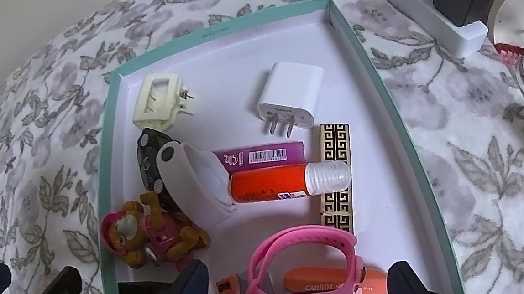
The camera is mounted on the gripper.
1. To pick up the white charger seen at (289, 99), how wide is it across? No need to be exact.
About 4 centimeters
